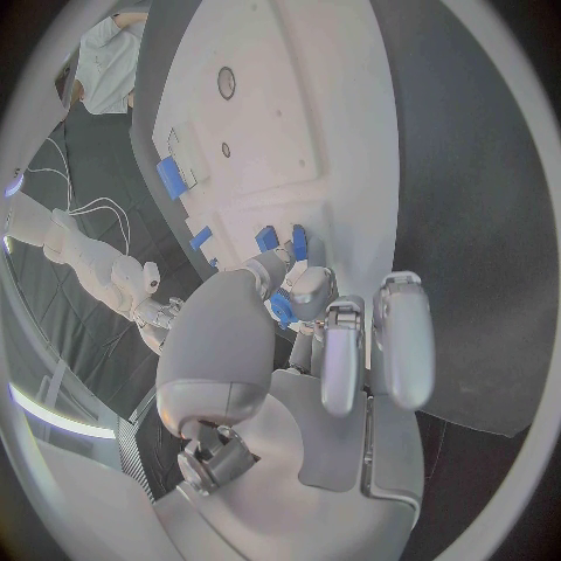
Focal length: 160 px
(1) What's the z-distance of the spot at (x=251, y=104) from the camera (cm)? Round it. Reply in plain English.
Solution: The range from the camera to the spot at (x=251, y=104) is 9 centimeters.
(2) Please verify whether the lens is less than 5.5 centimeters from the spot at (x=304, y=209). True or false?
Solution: False
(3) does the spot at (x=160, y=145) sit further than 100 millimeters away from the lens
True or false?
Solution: True
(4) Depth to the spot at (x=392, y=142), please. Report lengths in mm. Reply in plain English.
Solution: The camera is separated from the spot at (x=392, y=142) by 61 millimeters.
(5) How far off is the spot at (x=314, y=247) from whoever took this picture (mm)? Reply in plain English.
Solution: In this image, the depth of the spot at (x=314, y=247) is roughly 125 millimeters.
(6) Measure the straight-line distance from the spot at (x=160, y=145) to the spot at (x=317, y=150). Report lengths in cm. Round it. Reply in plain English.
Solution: The distance separating the spot at (x=160, y=145) and the spot at (x=317, y=150) is roughly 33 centimeters.
